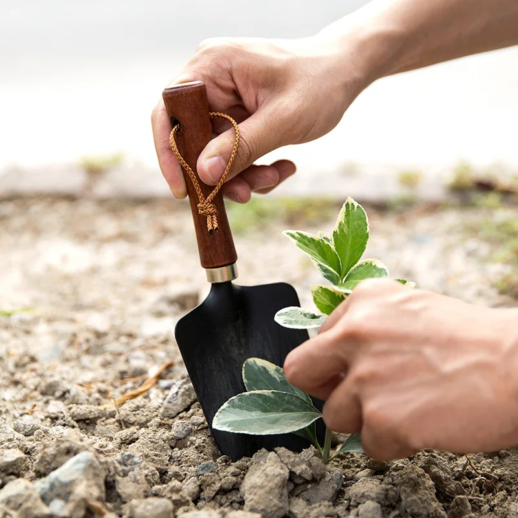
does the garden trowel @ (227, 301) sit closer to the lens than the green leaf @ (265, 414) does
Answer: No.
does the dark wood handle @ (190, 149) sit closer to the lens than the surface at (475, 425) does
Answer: No.
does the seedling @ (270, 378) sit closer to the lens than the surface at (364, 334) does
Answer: No.
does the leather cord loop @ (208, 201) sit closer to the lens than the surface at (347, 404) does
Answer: No.
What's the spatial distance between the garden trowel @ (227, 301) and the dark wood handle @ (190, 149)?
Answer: Approx. 92 millimetres.
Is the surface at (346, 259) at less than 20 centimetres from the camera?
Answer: No.
